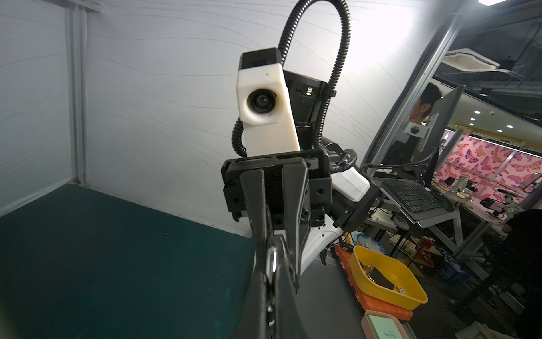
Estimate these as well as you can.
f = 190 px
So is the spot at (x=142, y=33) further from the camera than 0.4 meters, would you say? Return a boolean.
true
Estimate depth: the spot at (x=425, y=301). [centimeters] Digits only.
64.8
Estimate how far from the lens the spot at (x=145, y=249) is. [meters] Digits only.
0.589
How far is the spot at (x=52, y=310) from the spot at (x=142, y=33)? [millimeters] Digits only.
692
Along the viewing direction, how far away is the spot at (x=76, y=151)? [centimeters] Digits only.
69.0
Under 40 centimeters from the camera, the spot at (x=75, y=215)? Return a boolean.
false
